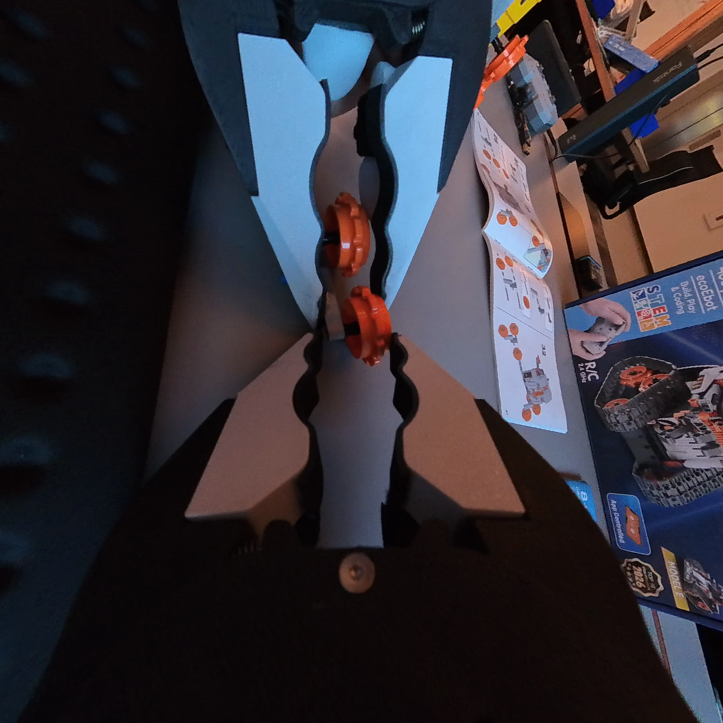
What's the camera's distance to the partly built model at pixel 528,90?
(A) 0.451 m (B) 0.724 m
(A)
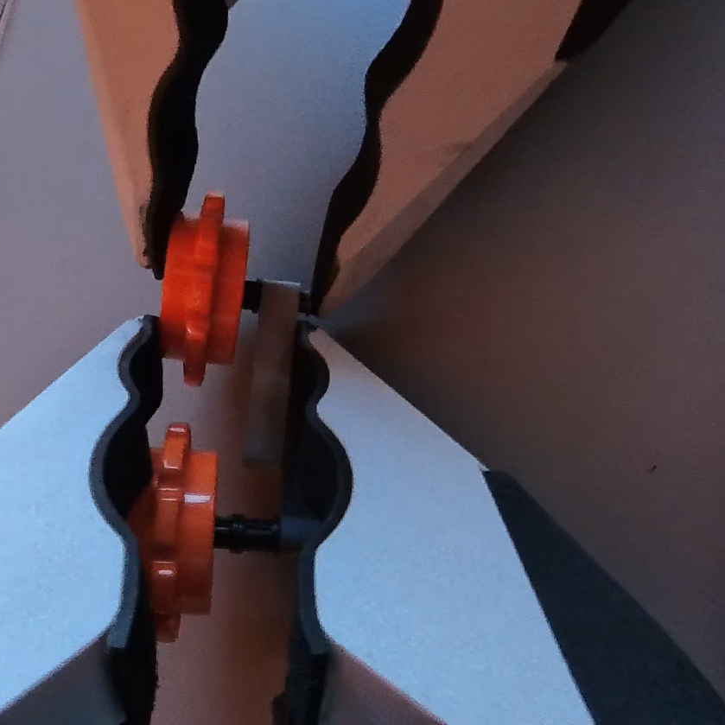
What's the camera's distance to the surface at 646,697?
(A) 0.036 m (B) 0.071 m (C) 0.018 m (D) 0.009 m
(B)
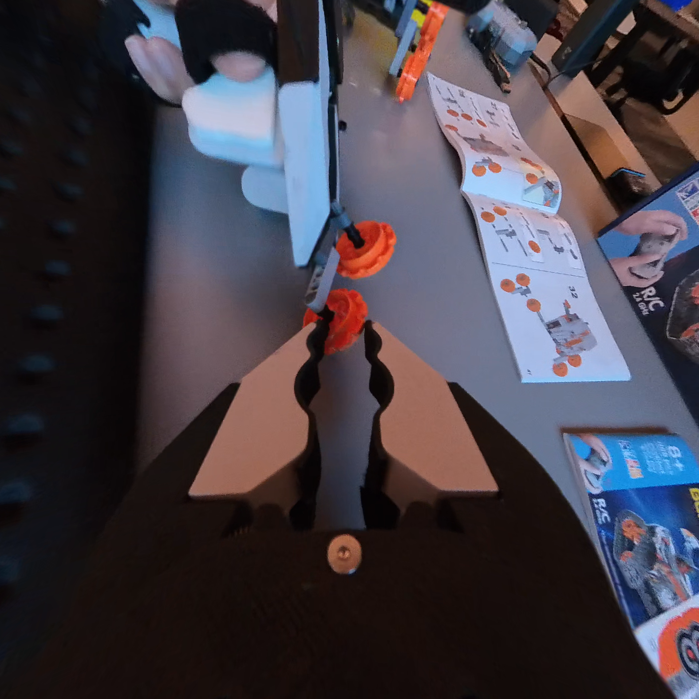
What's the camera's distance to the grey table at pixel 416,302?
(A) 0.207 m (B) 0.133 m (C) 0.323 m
(A)
